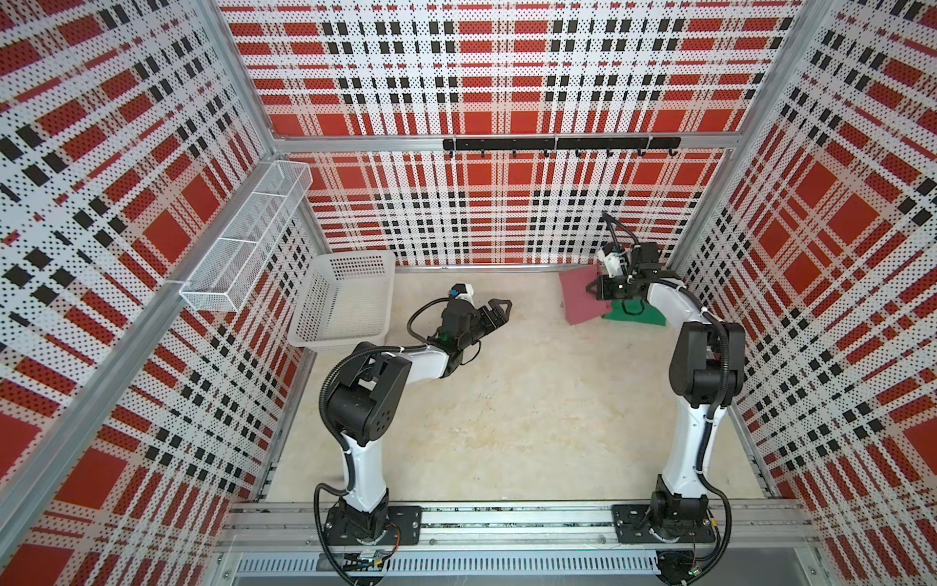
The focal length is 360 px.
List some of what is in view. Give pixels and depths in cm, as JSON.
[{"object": "white plastic laundry basket", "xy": [345, 298], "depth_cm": 115.9}, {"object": "aluminium base rail", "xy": [301, 525], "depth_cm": 76.4}]
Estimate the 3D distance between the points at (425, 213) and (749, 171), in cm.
89.1
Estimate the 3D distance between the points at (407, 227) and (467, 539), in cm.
87.5
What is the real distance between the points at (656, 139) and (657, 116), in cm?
5.5
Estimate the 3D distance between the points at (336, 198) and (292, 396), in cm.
58.4
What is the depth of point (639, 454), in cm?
85.0
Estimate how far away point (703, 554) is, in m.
0.72
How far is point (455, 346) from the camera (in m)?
0.78
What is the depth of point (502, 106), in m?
0.86
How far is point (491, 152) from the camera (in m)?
0.96
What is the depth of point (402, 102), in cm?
85.1
